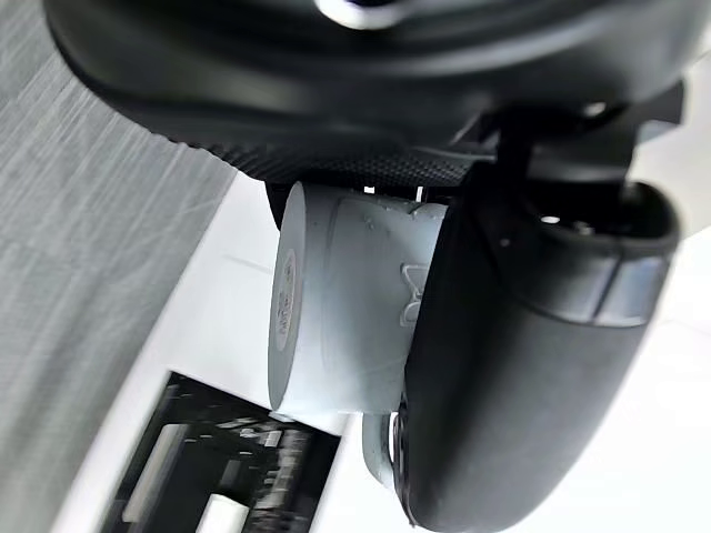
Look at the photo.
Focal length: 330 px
Between pixel (243, 73) and pixel (369, 283), the one that lies farther from the camera is pixel (369, 283).
Comparing how far pixel (349, 354) and pixel (463, 224) are from the camera, the farther is pixel (349, 354).
From the lens, pixel (360, 324) is about 73 mm away.
The depth at pixel (369, 249) is 77 mm.
